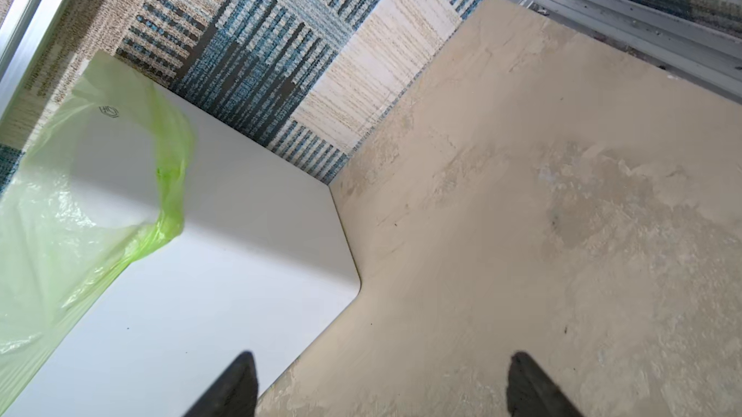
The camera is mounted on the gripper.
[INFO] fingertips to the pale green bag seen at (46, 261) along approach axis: 0.147 meters
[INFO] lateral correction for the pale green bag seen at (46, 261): left
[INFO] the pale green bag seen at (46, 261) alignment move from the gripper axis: left: 0.237 meters, down: 0.086 meters
